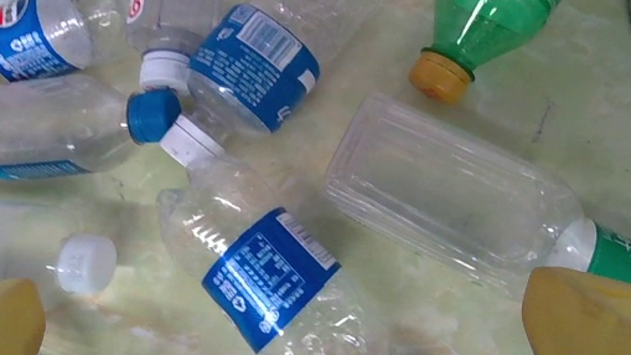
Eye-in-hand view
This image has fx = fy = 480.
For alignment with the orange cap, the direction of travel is right.
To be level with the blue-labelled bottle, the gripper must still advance 0.09 m.
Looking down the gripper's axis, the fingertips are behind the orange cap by 0.17 m.
